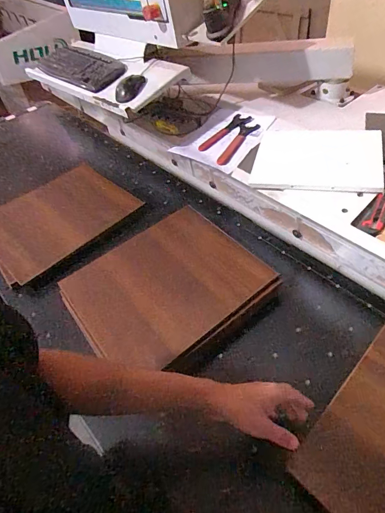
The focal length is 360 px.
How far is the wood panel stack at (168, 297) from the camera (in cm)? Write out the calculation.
Edge pixels: (95, 353), (253, 254)
Actual span ≈ 42.3 cm
Apparent span = √((253 - 95)² + (353 - 254)²) = 186 px
Distance from the camera = focal length · actual span / apparent span = 360 · 42.3 / 186 = 81.9 cm
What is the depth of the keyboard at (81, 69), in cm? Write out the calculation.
Edge pixels: (36, 66), (126, 70)
Actual span ≈ 27.6 cm
Apparent span = √((126 - 36)² + (70 - 66)²) = 90 px
Distance from the camera = focal length · actual span / apparent span = 360 · 27.6 / 90 = 110.4 cm
